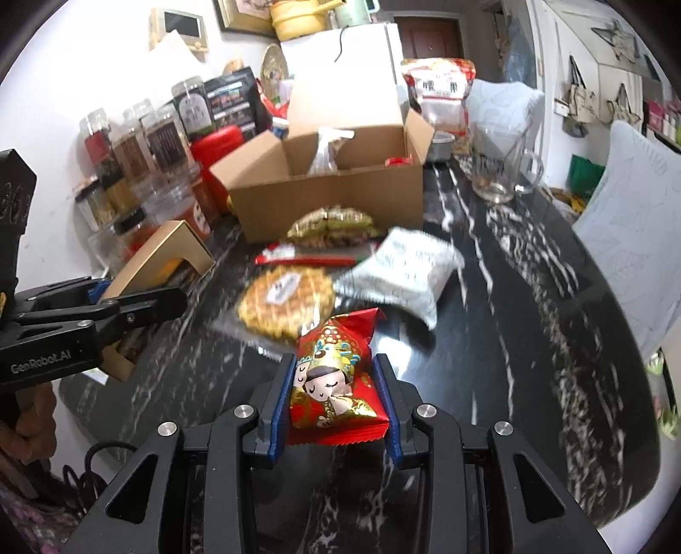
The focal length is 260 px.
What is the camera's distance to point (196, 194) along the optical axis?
365 millimetres

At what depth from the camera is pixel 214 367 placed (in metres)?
0.215

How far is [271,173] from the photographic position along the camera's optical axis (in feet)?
1.353

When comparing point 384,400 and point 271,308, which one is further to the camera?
point 271,308

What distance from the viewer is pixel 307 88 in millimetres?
456

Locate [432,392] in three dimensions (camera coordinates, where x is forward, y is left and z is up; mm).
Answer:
(166, -69, -72)

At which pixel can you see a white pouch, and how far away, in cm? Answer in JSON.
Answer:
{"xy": [404, 272], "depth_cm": 20.2}

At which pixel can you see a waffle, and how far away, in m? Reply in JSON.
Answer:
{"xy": [285, 306], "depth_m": 0.211}

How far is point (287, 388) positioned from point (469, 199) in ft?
1.236

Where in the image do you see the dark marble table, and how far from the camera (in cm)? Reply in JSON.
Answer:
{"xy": [532, 298], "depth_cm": 20.1}

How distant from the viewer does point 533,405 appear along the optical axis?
13.7 centimetres

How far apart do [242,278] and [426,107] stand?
0.517 m

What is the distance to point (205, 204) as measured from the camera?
389 mm

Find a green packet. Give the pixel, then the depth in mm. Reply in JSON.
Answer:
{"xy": [332, 225], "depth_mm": 242}

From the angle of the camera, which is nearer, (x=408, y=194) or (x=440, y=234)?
(x=408, y=194)

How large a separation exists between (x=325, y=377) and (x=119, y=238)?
0.403m

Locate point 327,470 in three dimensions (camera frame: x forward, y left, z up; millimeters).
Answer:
(141, 5, -116)

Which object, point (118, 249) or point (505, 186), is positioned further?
point (118, 249)

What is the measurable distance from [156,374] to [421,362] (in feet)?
0.833

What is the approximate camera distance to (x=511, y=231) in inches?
10.84

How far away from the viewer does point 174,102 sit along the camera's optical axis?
0.291 meters

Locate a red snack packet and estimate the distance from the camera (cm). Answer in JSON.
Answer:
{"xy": [336, 375], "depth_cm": 9.4}
